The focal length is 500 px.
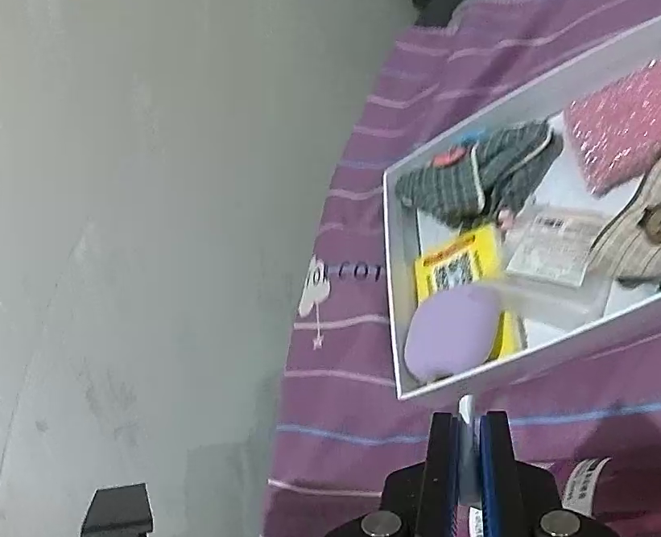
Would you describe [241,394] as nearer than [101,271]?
No

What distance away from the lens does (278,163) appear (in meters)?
0.632

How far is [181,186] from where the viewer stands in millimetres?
548

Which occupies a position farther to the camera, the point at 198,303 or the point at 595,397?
the point at 198,303

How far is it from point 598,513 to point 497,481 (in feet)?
0.351

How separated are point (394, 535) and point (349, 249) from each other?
0.341 metres

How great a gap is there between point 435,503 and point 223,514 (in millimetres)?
497

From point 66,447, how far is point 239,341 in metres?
0.234

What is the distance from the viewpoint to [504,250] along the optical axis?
0.998ft

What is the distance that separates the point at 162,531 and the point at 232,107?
49.4 cm

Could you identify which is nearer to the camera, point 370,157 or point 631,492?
point 631,492

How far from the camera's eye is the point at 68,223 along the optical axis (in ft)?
1.528

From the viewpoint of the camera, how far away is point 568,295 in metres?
0.254

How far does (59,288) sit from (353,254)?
0.304 metres

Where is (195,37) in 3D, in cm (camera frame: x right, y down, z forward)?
(-19.0, -29.1, 57.6)

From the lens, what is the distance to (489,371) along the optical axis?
24.7cm

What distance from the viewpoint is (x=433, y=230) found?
376 millimetres

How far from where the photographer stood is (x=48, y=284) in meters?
0.445

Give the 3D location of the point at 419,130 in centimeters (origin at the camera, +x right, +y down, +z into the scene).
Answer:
(7.4, -12.1, 41.9)

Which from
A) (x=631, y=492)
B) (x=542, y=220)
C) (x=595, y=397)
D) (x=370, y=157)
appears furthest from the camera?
(x=370, y=157)

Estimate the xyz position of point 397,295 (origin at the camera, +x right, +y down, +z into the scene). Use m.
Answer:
(0.046, 0.018, 0.341)

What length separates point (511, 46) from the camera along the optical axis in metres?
0.378

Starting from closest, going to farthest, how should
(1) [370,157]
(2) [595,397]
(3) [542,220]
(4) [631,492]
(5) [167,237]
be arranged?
1. (4) [631,492]
2. (2) [595,397]
3. (3) [542,220]
4. (1) [370,157]
5. (5) [167,237]
